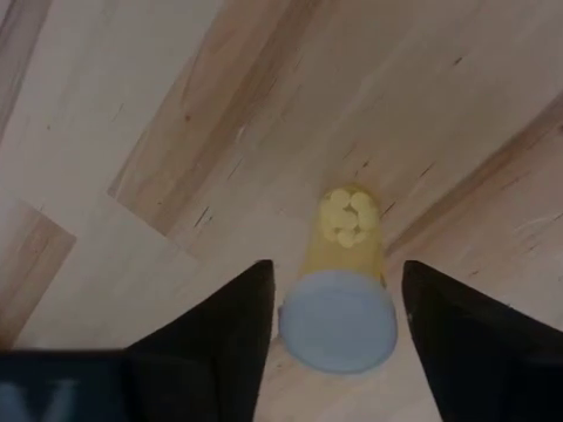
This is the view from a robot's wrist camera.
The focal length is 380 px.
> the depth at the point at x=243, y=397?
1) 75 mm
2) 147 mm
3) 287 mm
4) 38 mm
1
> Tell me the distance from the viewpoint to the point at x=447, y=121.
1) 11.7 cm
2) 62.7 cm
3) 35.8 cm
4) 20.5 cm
1
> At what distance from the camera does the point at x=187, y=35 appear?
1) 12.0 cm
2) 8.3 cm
1
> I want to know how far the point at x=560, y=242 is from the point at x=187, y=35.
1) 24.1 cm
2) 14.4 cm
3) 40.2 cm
2
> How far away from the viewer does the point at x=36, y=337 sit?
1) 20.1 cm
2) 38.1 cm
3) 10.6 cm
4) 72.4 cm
1
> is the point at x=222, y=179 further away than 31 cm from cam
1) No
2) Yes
1
